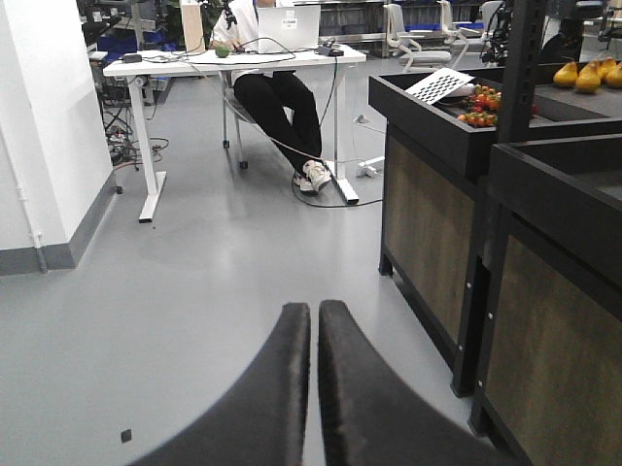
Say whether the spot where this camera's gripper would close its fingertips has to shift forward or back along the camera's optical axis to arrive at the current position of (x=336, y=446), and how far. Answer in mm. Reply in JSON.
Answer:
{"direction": "back", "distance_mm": 40}

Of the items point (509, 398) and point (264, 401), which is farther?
point (509, 398)

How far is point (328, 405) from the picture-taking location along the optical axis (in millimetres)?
94

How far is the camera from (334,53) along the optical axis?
2.311 metres

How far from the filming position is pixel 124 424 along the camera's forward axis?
1.267 meters

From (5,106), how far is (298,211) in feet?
4.320

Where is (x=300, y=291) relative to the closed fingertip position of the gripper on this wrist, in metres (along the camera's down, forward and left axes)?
(0.244, 1.677, 0.044)

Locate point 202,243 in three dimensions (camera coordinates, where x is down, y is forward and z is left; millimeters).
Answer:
(111, 2176, 498)

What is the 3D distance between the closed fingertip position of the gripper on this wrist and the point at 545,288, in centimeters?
86.0

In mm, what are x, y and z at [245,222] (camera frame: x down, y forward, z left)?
(20, 2362, 330)

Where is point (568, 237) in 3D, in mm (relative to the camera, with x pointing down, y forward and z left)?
(28, 747, -393)

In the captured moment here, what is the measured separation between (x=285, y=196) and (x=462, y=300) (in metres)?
1.547

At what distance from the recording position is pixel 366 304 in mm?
1717

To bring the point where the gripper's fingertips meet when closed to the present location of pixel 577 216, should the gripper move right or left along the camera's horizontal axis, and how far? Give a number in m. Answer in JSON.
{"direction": "right", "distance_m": 0.395}

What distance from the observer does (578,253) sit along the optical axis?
0.729m

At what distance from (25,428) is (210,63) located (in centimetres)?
160.7

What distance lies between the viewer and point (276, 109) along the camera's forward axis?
2.689 meters

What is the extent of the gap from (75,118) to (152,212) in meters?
0.562

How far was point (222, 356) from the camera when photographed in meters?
1.486

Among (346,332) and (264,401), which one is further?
(346,332)

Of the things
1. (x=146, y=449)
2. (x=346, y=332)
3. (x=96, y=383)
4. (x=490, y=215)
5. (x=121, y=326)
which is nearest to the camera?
(x=346, y=332)

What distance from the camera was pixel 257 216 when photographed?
2429 millimetres

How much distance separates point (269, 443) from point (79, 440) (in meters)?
1.410

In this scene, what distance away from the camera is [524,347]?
957mm

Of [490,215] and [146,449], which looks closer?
[490,215]

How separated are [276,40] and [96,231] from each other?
4.253 feet

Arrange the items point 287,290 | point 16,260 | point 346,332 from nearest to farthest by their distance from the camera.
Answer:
point 346,332
point 287,290
point 16,260
